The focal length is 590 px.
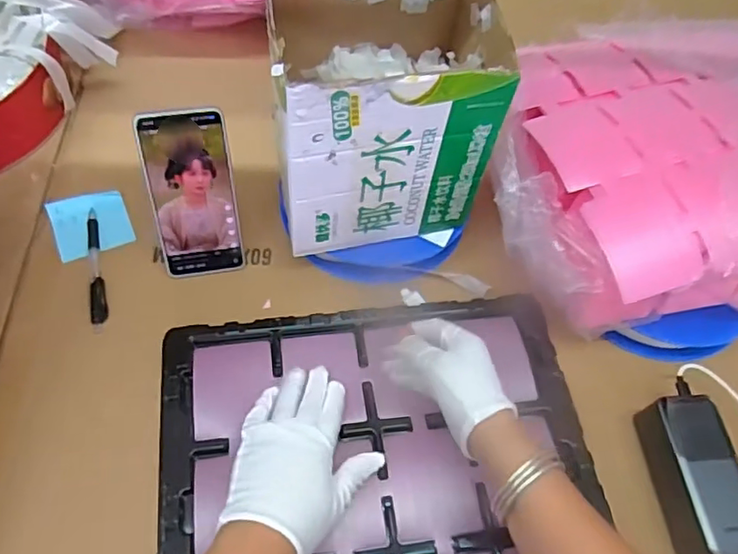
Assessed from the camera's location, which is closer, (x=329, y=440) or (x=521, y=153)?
(x=329, y=440)

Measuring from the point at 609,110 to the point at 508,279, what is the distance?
184mm

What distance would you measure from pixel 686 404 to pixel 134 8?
73.7 cm

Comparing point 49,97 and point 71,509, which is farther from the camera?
point 49,97

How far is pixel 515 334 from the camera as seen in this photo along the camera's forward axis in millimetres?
577

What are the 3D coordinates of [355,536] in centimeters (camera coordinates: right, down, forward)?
(-1.1, 21.2, 48.0)

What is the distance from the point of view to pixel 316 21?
50.9 centimetres

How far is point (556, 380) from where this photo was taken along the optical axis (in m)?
0.57

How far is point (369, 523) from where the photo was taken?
0.48 metres

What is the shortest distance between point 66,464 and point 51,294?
0.17m

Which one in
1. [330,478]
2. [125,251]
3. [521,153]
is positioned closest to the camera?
[330,478]

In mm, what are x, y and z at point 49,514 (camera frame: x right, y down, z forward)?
(-251, 186, 452)

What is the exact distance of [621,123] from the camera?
1.772 feet

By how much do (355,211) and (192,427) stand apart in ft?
0.79

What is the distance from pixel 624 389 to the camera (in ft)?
1.84

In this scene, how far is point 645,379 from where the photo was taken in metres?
0.56

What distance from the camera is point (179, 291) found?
583mm

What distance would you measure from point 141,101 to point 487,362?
21.12 inches

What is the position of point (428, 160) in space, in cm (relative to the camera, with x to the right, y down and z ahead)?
(5.1, -10.0, 50.4)

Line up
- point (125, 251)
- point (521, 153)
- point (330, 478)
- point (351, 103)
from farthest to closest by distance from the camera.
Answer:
point (125, 251), point (521, 153), point (330, 478), point (351, 103)

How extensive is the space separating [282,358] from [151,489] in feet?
0.52

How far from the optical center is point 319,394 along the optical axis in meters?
0.53
